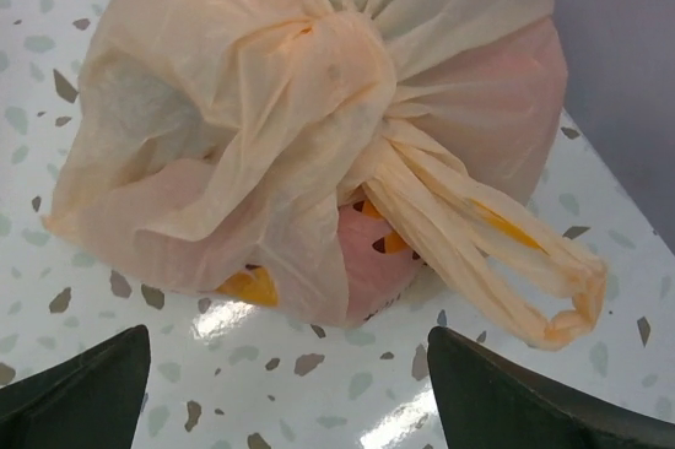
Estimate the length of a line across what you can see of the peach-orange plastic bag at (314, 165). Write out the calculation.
Real size ≈ 24.6 cm
Endpoints: (65, 165), (543, 165)
Size in pixels = 543 − 65 = 478 px
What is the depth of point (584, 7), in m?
0.30
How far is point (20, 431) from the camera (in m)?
0.08
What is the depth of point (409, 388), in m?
0.31
